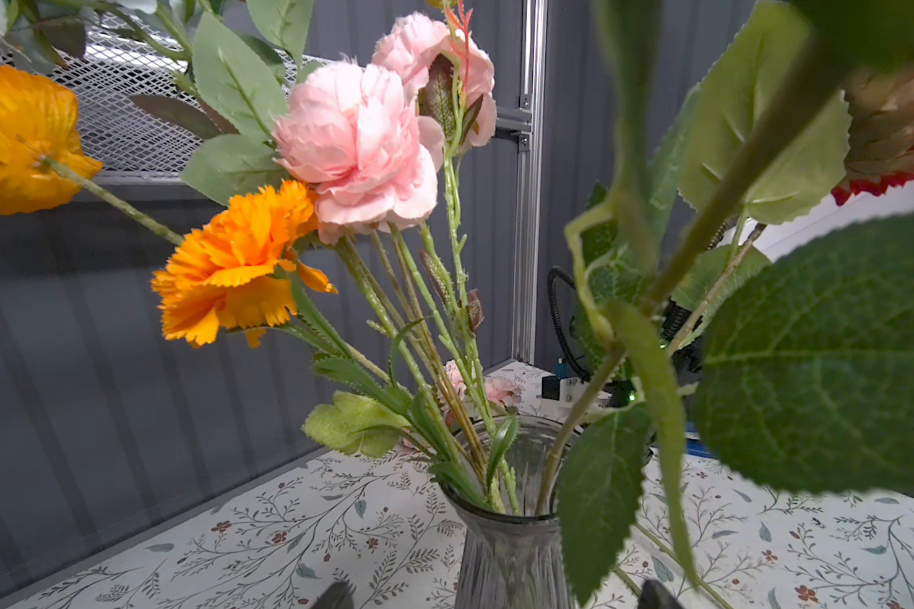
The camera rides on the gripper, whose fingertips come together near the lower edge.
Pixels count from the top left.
The distance between the lens and the stem at pixel (53, 165) is 0.188 m.
The distance between the lens and the rose at pixel (358, 144) is 0.162 m.
The distance between the lens and the green leaf at pixel (742, 82) is 0.182 m.
In the gripper's frame, the stem at pixel (53, 165) sits relative to its pointing line, up or down, at 0.079 m up.
To center on the stem at pixel (53, 165), the arm must translate left.
Measured sideways from the fingers, the position of the rose at pixel (358, 144) is 0.052 m to the left.
